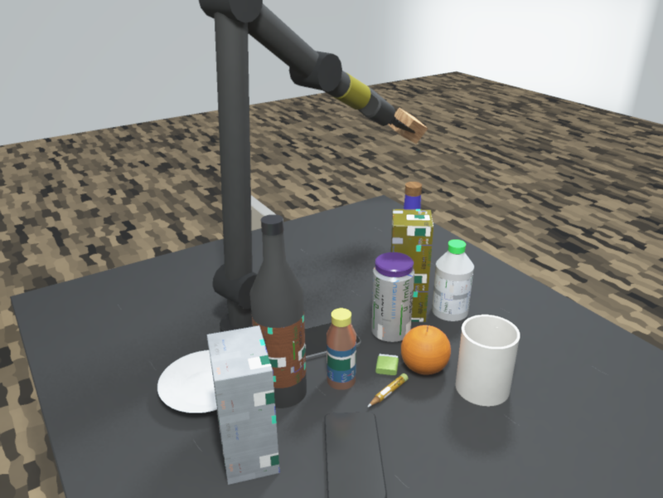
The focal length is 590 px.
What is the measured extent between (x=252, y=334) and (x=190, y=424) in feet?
0.682

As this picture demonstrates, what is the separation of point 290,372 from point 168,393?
0.653 ft

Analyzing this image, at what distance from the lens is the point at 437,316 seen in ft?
3.643

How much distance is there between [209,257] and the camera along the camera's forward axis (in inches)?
51.89

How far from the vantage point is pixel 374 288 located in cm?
101.3

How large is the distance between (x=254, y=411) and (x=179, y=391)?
24.6 centimetres

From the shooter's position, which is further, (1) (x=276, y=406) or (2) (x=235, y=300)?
(2) (x=235, y=300)

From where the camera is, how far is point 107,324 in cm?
109.9

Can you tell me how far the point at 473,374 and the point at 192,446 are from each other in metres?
0.422

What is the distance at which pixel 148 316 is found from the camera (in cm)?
112.1

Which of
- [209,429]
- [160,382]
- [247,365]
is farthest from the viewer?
[160,382]

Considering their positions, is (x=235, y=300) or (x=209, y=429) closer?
(x=209, y=429)

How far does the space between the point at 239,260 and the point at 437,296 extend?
37.6 centimetres

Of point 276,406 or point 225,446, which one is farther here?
point 276,406

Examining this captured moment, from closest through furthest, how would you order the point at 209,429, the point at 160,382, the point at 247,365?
the point at 247,365
the point at 209,429
the point at 160,382

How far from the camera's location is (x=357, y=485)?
76.9cm

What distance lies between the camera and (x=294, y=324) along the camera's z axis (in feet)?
2.764

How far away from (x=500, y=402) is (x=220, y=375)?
44.9 centimetres

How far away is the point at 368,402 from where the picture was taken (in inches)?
35.96

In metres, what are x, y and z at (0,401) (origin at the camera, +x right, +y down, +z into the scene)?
(-1.191, 0.547, 2.135)

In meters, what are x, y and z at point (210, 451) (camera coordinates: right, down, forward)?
(-0.170, 0.284, 0.831)

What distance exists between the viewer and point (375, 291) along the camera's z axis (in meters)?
1.012

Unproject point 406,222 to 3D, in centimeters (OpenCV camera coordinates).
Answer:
(12.8, -4.5, 101.6)
